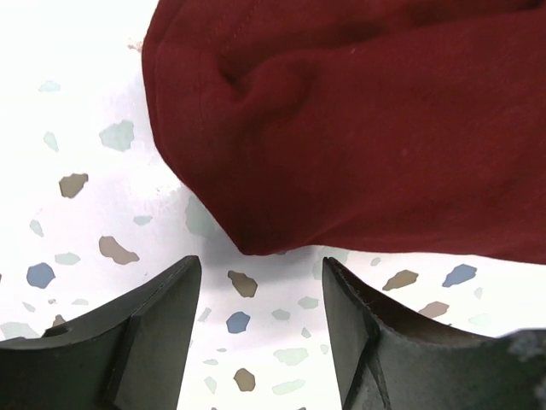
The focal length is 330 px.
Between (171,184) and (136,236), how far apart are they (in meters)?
0.03

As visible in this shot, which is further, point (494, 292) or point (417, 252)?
point (494, 292)

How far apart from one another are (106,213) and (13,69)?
0.209ft

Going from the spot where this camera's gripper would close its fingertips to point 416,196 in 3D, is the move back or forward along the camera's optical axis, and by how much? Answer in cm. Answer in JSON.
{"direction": "back", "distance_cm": 2.9}

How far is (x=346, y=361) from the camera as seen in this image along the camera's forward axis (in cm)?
9.7

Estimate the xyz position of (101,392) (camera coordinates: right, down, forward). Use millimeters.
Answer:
(-34, 35, 63)

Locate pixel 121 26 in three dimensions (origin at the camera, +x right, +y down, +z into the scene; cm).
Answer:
(-5.7, -6.6, 11.9)

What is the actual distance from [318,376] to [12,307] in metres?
0.17

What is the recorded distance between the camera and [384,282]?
174 millimetres

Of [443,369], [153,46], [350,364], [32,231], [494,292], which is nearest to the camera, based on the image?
[443,369]

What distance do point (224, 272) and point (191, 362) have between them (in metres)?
0.07

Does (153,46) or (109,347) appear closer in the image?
(109,347)

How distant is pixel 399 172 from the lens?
4.54 inches

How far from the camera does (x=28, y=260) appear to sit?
6.13 inches

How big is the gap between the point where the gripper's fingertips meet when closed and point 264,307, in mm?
40

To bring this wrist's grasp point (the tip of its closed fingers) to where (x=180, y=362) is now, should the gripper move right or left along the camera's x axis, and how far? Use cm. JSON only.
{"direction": "left", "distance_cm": 2.6}

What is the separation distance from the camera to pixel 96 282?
0.16 metres

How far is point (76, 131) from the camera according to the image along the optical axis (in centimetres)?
13.3

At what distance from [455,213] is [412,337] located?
0.253 ft

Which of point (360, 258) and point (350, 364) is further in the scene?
point (360, 258)

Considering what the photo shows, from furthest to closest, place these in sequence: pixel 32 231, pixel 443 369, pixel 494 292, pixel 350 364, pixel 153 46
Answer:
pixel 494 292
pixel 32 231
pixel 153 46
pixel 350 364
pixel 443 369

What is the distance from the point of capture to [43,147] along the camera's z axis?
13.5 cm

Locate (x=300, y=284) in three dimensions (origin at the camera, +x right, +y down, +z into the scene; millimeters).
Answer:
(11, 39, 171)

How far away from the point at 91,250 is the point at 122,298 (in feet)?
0.25

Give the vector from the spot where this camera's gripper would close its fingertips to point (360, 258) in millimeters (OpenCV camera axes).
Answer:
(49, 1, 19)

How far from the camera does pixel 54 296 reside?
0.542ft

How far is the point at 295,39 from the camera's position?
0.402 ft
